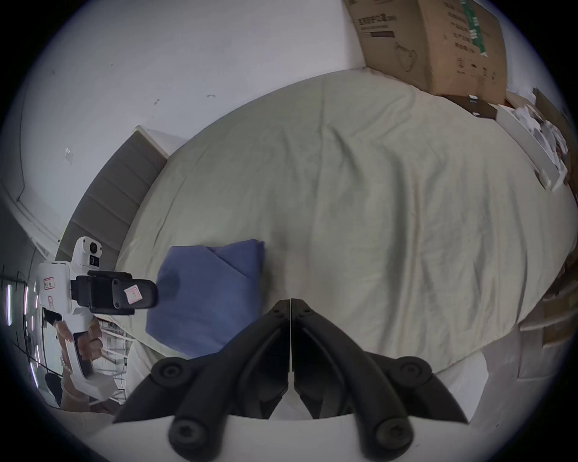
Q: depth from camera for the point at 279,358
In cm, please. Answer in JSON.
A: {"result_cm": 7.2}
Q: Can you tell how far the point at 303,177 is from the camera? In cm, please. Answer in JSON.
A: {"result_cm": 28.4}
Q: For this image, determine the depth of the point at 299,92. In cm, please. Answer in JSON.
A: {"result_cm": 57.5}
Q: Depth estimate for the point at 374,169, please. In cm, please. Answer in JSON.
A: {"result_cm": 23.5}
Q: Does the point at 335,162 lie farther from the camera than the point at 334,238? Answer in JSON.
A: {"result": true}
